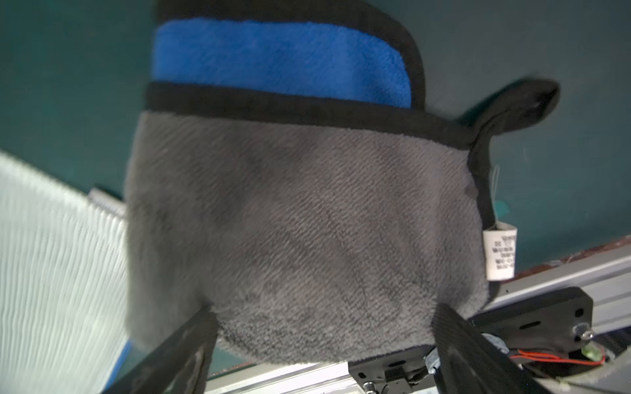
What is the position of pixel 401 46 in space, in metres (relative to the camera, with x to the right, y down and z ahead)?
(0.038, -0.061, 0.097)

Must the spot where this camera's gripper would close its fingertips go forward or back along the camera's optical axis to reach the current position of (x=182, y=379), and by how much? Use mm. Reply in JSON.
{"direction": "back", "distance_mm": 19}

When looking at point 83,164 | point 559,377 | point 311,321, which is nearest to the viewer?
point 311,321

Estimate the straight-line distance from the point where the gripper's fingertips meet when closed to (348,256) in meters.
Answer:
0.03

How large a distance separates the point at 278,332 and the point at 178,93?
4.08 inches

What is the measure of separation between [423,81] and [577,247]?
0.17 metres

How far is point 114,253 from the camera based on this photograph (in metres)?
0.15

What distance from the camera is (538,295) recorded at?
176 mm

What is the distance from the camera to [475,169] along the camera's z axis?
0.11 m

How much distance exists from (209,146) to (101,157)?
0.260ft

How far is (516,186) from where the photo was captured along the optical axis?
135mm

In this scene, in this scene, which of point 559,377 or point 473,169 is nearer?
point 473,169

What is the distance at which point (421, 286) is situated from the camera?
10.3cm

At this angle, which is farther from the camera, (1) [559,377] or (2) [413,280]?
(1) [559,377]

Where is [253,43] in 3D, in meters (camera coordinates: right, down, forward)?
(-0.025, -0.057, 0.089)

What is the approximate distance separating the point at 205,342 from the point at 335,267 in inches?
2.29

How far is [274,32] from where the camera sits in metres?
0.09

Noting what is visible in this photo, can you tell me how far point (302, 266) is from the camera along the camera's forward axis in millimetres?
96

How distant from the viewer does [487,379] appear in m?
0.07

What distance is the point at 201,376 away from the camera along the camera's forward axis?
85 millimetres

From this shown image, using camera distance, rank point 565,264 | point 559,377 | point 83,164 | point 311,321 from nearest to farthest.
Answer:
point 311,321 → point 83,164 → point 565,264 → point 559,377

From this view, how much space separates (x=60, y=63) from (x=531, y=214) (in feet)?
0.89

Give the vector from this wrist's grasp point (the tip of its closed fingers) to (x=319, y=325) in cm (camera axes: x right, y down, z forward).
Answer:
(-0.4, 0.2, 0.3)

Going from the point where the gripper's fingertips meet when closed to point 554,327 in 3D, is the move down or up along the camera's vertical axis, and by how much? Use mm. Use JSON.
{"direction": "down", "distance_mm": 50}

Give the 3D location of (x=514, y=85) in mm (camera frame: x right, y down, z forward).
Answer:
(96, -50, 107)

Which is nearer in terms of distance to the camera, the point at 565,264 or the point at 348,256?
the point at 348,256

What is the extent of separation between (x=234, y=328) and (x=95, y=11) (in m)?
0.14
